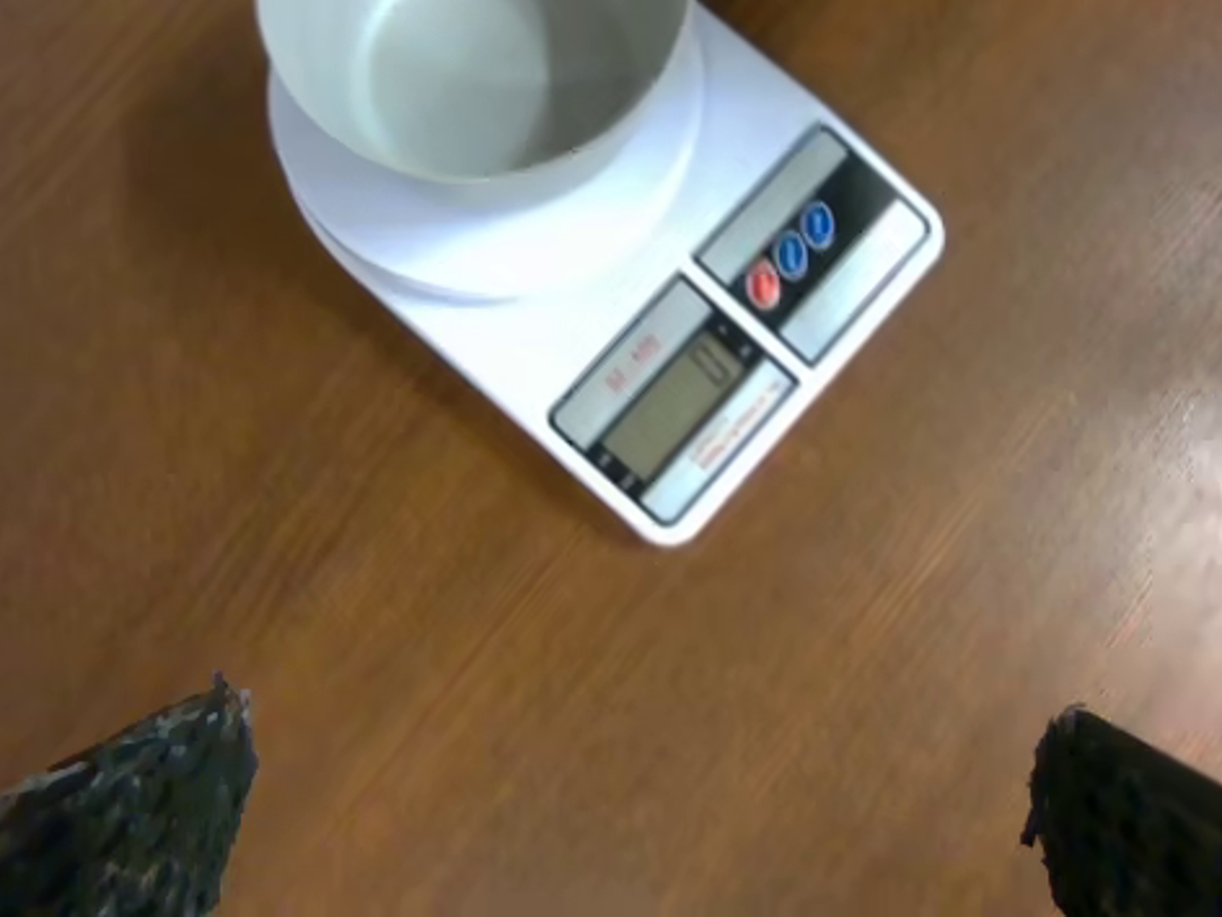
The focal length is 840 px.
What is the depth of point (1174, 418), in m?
0.30
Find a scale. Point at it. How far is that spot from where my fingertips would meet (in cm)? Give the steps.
Where the fingertips would meet: pixel (647, 750), depth ≈ 9.5 cm
Scale: pixel (651, 306), depth ≈ 28.2 cm
Ahead = object depth - fingertip depth = 28.2 - 9.5 = 18.7 cm
Right of the fingertips ≈ -0.1 cm
Down from the fingertips ≈ -8.3 cm
Total distance = √(ahead² + right² + down²) = √(18.7² + (-0.1)² + (-8.3)²) = 20.5 cm
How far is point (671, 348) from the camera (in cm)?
28.2
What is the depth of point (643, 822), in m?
0.28
